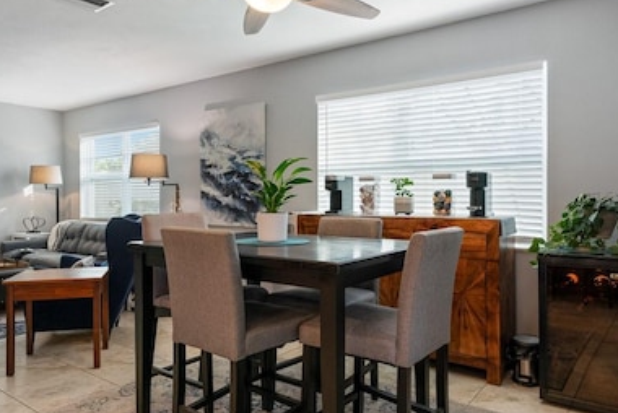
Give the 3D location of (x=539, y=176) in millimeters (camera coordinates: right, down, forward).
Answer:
(1577, -203, 3345)

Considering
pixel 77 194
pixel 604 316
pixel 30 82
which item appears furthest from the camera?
pixel 77 194

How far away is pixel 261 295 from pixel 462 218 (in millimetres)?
1370

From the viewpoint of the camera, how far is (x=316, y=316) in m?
2.06

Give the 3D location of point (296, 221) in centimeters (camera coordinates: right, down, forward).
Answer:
(-10, 13, 381)

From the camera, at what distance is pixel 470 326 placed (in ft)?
9.98

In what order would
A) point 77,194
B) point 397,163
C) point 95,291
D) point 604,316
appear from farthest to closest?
point 77,194
point 397,163
point 95,291
point 604,316

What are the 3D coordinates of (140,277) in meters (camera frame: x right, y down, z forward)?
(-0.83, 0.35, 2.36)

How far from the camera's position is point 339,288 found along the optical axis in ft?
5.55

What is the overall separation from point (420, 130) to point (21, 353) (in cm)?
346

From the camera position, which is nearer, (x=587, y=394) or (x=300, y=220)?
(x=587, y=394)

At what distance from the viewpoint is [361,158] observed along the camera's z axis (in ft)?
13.8

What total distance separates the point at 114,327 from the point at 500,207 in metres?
3.33

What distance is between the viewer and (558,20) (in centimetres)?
322

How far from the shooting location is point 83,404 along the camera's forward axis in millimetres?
2629

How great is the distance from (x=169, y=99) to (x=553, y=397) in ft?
16.3

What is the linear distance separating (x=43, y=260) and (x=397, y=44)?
4316 millimetres

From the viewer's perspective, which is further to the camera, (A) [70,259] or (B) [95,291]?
(A) [70,259]

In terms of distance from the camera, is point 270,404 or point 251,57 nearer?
point 270,404

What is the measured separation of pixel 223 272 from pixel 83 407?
148 cm

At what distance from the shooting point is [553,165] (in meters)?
3.23

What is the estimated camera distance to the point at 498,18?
346cm

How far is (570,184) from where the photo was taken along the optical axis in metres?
3.17
